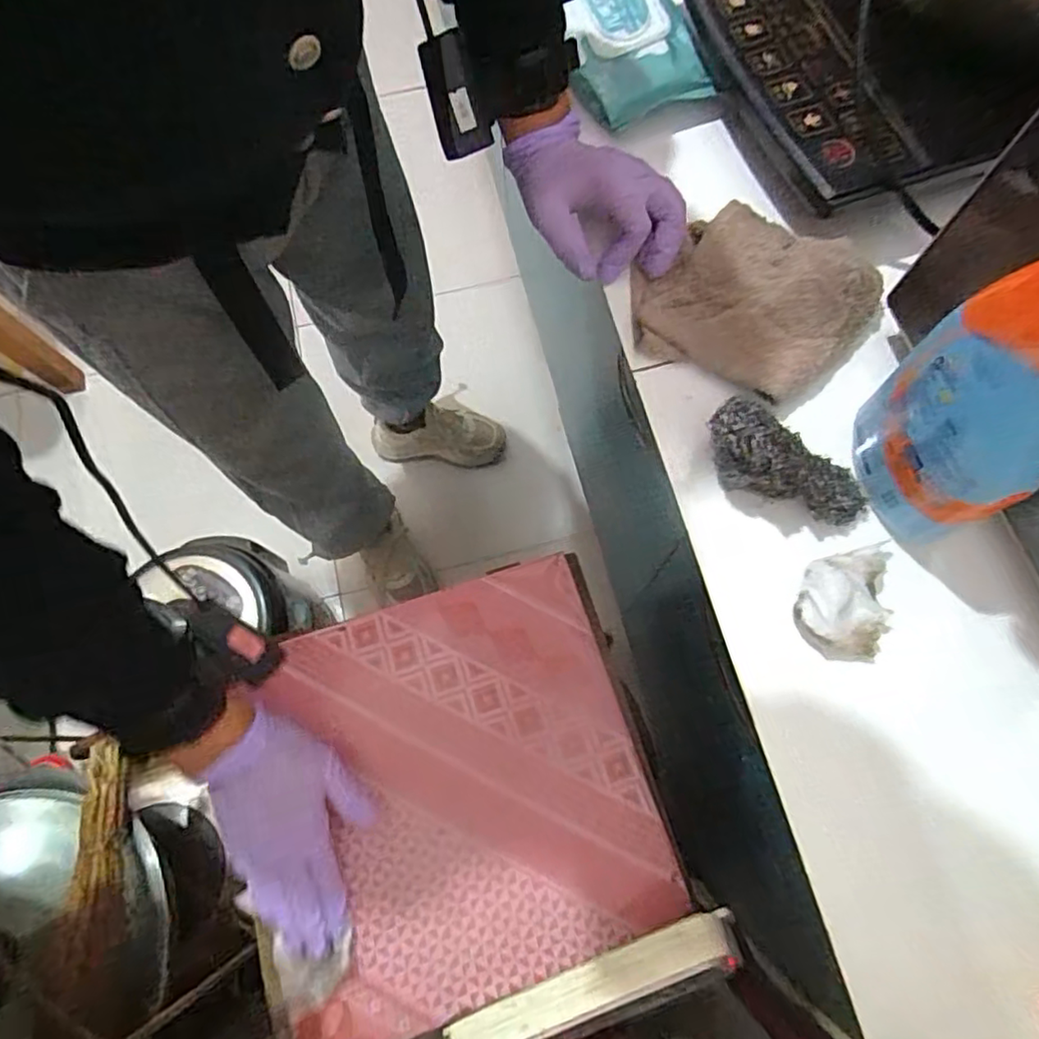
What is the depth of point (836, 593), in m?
0.361
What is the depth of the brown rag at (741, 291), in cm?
43.6
